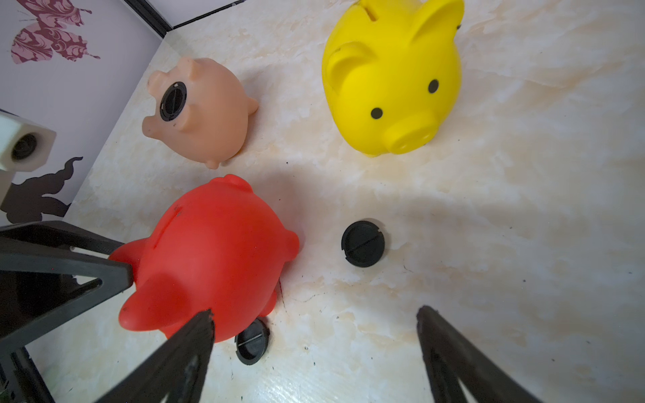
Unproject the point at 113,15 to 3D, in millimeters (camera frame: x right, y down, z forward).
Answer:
(-508, -421, 570)

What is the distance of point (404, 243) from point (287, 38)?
13.76 inches

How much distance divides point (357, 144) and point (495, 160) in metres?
0.11

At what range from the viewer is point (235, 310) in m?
0.15

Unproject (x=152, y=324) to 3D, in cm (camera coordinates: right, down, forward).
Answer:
(-8.6, 6.5, 12.1)

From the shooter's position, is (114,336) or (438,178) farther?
(114,336)

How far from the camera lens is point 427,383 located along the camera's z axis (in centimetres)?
15.3

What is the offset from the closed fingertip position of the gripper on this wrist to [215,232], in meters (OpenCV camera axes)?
(-0.066, -0.027, 0.055)

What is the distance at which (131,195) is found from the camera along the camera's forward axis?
0.40 metres

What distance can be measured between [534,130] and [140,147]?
59.5cm

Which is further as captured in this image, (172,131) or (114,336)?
(114,336)

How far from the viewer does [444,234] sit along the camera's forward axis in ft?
0.59

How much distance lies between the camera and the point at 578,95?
173 millimetres

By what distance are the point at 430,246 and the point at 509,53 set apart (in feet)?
0.60

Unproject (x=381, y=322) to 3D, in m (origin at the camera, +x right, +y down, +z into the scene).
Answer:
(0.053, 0.094, 0.176)

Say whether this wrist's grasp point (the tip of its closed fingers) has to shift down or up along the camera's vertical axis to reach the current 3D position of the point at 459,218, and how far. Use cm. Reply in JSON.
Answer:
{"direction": "up", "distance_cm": 3.3}

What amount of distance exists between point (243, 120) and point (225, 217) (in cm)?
16.9

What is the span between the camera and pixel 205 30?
0.53 m

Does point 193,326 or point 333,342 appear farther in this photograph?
point 333,342

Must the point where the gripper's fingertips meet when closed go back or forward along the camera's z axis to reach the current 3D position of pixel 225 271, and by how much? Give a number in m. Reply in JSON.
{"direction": "forward", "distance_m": 0.051}

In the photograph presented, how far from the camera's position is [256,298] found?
6.31 inches

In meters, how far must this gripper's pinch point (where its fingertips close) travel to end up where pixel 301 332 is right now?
0.12

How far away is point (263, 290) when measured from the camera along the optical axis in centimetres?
16.5

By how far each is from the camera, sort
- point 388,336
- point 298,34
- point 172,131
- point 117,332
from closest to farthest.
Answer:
point 388,336 → point 172,131 → point 117,332 → point 298,34

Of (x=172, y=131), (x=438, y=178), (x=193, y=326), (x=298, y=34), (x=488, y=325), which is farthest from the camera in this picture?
(x=298, y=34)

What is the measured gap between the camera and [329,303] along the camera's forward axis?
19.9cm

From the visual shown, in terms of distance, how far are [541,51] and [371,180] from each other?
0.580 feet
